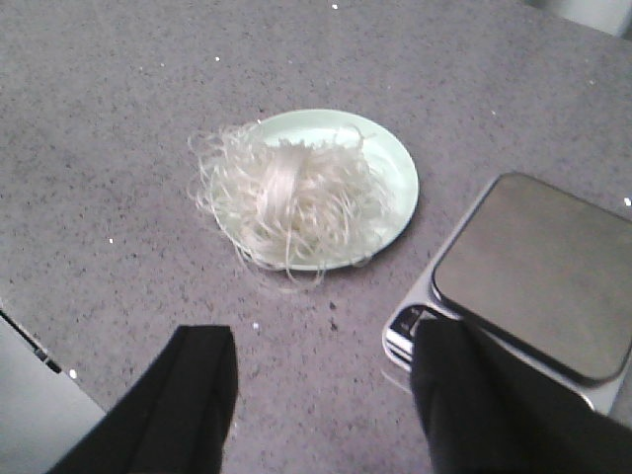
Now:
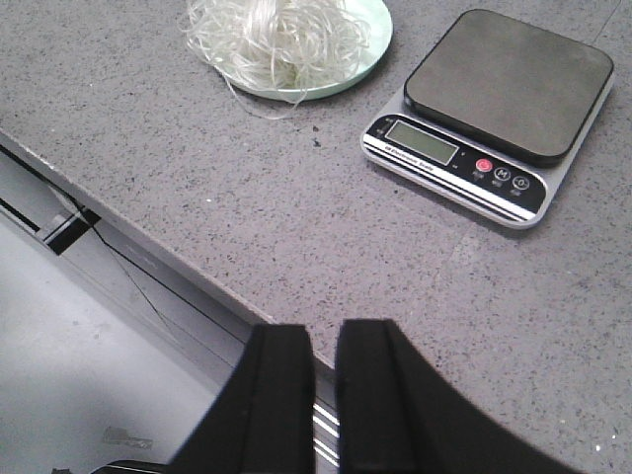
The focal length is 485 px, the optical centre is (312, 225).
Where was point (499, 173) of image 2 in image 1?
hidden
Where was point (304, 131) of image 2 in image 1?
[320, 309]
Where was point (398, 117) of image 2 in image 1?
[425, 307]
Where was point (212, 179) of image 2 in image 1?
hidden
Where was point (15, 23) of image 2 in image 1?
[17, 159]
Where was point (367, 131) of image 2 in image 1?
[391, 325]
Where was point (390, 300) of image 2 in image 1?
out of view
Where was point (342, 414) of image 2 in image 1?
on the gripper
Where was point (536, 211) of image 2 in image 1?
hidden
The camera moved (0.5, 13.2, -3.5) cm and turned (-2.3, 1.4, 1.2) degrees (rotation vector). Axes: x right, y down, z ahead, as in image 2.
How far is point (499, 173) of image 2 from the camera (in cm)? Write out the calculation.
Same point in image 1: hidden, so can't triangulate
Depth by eye ≈ 36.3 cm
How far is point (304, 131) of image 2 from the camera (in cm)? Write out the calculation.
Same point in image 1: (320, 309)
Lens distortion: small
Corrected for the turn = (320, 309) rotated by (2.3, -1.4, -1.2) degrees = (310, 289)
Disparity in y = 289 - 131 = 158 px
Pixels from centre = 289 - 225 = 64 px
Depth = (focal length × move down - pixels from centre × move ahead) / disparity = (485 × 13.2 - 64 × (-3.5)) / 158 = (6402 - (-224)) / 158 = 6626 / 158 = 41.9 cm
